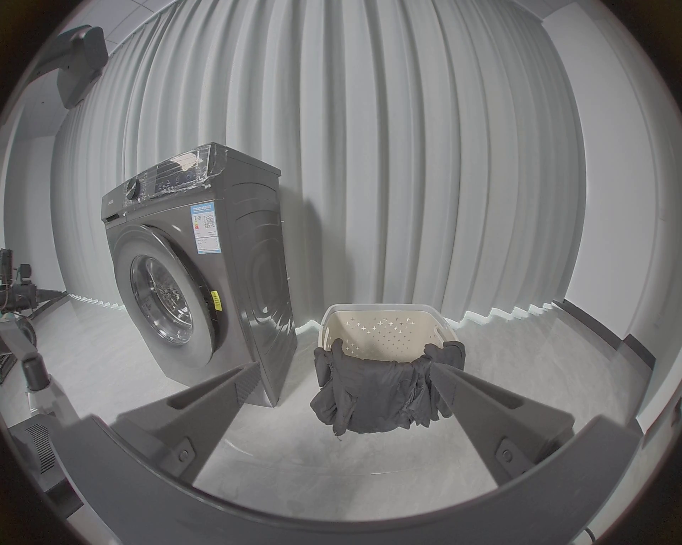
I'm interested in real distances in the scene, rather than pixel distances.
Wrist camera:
Input: Measure pixel <288, 247> to pixel <335, 434>, straight line. Reply in plain English.
Output: ~30.7 in
Input: Measure pixel <388, 351> to pixel <268, 374>, straight line. Reply in plain English.
Output: ~18.4 in
Input: Measure pixel <314, 327> to pixel <252, 161>, straight line. Reply in plain English.
Output: ~36.3 in
Input: Can you tell me which is farther away, pixel <388, 351> or pixel <288, 247>? Reply in plain English.
Output: Pixel <288, 247> sits farther back.
